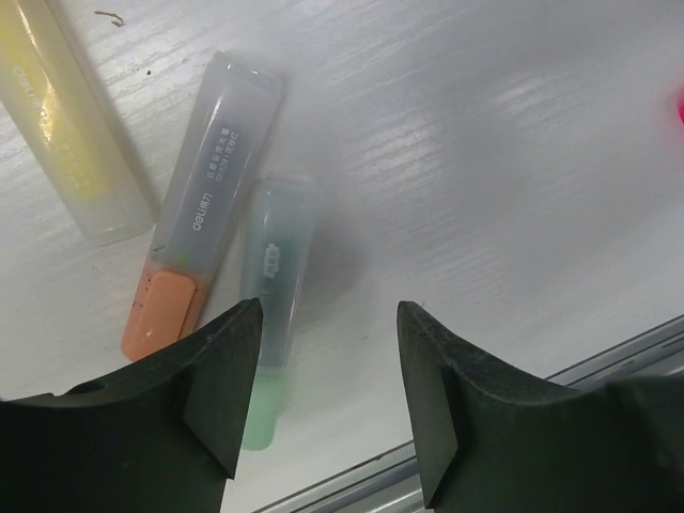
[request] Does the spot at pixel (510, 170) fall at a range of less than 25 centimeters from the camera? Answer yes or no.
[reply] yes
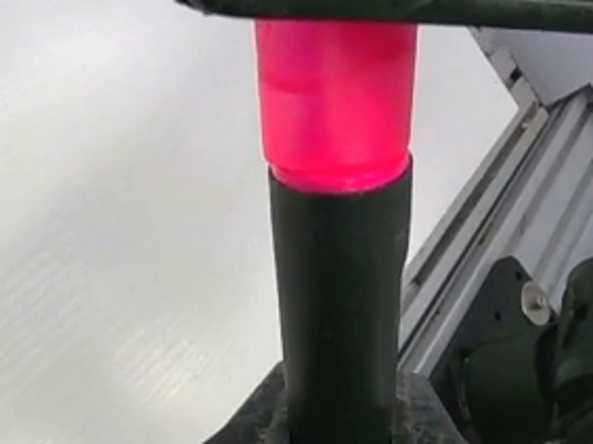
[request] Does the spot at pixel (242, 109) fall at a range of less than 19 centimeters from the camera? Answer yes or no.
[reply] no
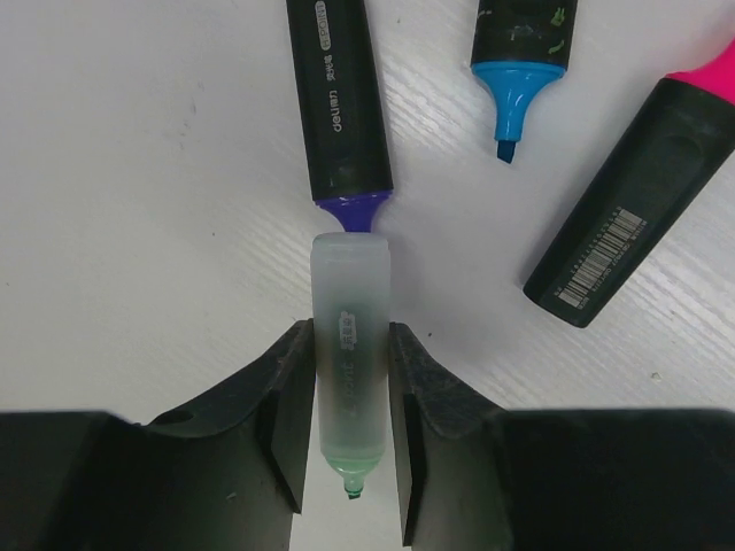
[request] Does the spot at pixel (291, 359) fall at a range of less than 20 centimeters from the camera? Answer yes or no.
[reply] yes
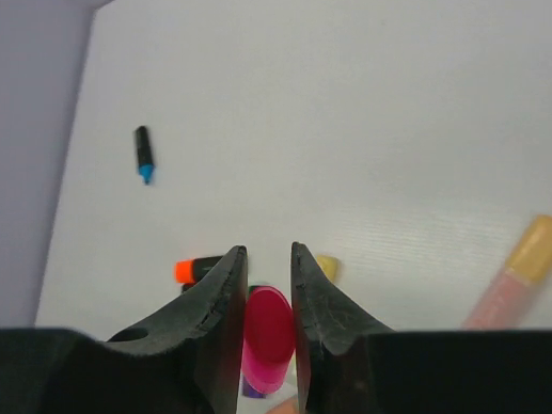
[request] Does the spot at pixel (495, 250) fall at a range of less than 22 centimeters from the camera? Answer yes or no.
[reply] no
